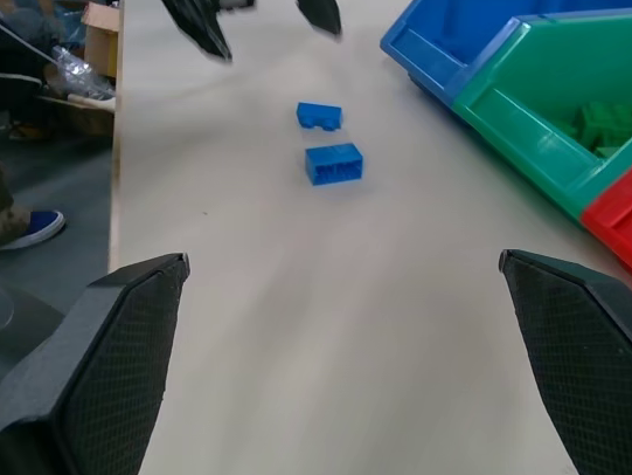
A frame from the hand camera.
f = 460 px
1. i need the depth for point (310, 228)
9.5in.
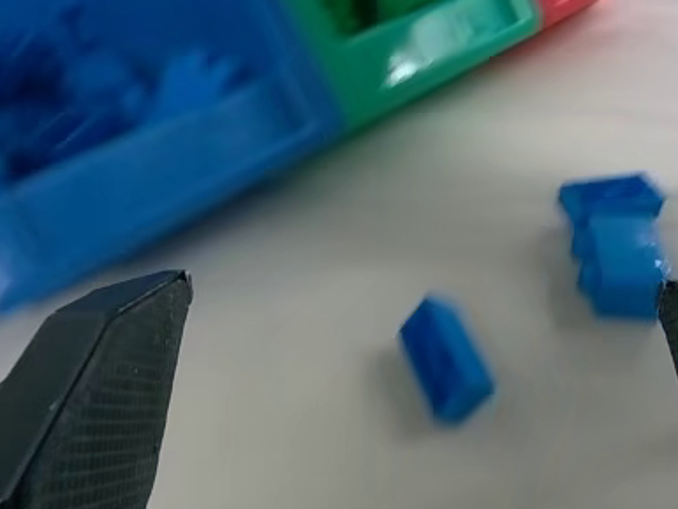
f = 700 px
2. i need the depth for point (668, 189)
9.6in.
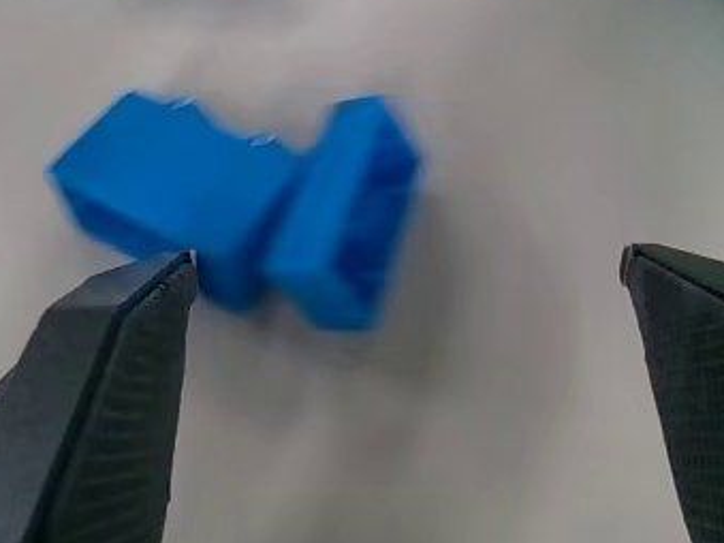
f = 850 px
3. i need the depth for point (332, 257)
4.2in.
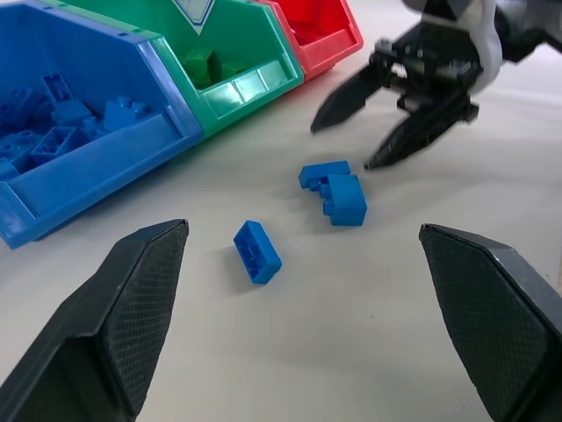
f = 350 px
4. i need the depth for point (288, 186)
9.1in.
